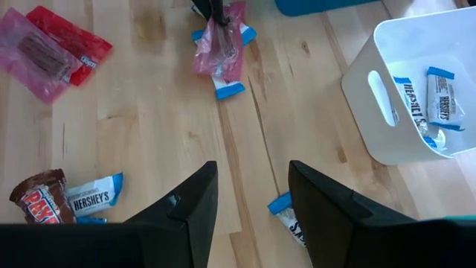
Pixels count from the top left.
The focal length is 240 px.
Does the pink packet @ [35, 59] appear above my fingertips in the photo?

yes

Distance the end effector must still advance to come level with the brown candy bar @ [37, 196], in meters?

0.074

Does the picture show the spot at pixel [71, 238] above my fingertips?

no

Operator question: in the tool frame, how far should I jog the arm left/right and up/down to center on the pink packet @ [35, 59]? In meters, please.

left by 0.238, up by 0.038

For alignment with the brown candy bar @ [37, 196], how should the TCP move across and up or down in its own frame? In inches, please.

left by 7.0, down by 2.6

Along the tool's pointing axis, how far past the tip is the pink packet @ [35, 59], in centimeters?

18.4

